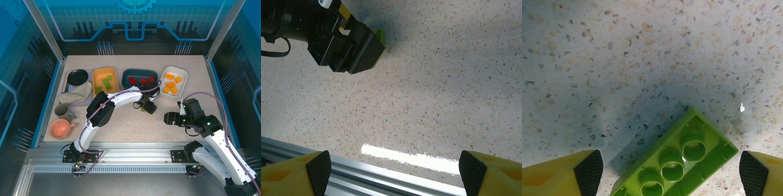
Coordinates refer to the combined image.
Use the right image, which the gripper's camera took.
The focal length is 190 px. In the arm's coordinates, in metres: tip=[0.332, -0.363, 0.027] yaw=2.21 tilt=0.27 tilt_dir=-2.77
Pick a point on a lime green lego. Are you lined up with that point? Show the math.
Lime green lego: at (675, 164)
Spot straight below the gripper: (670, 158)
Gap right in the picture ~ 0.002 m
Gap up in the picture ~ -0.005 m
Picture right, in the arm's axes = (cos(yaw), sin(yaw)) = (cos(2.21), sin(2.21)) = (-0.597, 0.803)
Picture up, in the arm's axes = (-sin(yaw), cos(yaw)) = (-0.803, -0.597)
Move = gap right * picture right + gap up * picture up = 0.002 * (-0.597, 0.803) + (-0.005) * (-0.803, -0.597) = (0.003, 0.005) m
Target = tip + move = (0.332, -0.363) + (0.003, 0.005) = (0.335, -0.358) m
Distance to move = sqrt(0.003**2 + 0.005**2) = 0.006 m
Lined up (within 0.02 m)? 0.006 < 0.02, so yes
